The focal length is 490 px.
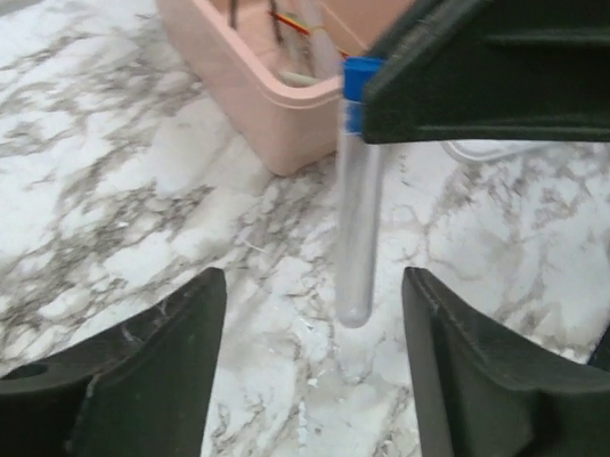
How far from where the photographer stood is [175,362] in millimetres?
100

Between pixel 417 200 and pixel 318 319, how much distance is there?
174 millimetres

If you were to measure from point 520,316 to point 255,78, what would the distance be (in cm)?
33.1

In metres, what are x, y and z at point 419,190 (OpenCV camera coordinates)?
(0.124, -0.041, 0.525)

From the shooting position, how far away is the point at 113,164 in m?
0.492

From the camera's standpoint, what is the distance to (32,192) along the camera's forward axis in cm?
46.7

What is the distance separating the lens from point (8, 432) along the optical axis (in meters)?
0.051

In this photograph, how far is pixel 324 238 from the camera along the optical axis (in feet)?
1.582

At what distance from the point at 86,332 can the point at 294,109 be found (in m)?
0.246

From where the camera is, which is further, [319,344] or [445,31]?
[319,344]

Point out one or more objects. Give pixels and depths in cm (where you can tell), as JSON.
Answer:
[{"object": "red-yellow rod", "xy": [292, 23], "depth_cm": 56.9}, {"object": "pink tub", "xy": [253, 97]}, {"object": "clear tube", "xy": [358, 223]}, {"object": "marble table", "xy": [25, 165], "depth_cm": 48.0}]

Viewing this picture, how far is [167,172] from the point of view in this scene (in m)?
0.495

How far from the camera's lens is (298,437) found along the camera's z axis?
0.393 m

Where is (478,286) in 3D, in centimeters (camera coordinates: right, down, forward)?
(17.2, 5.7, 47.8)

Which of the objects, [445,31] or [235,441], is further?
[235,441]

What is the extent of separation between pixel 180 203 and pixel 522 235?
1.166ft

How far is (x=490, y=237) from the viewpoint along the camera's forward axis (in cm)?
50.8

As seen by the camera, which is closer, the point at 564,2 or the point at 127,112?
the point at 564,2
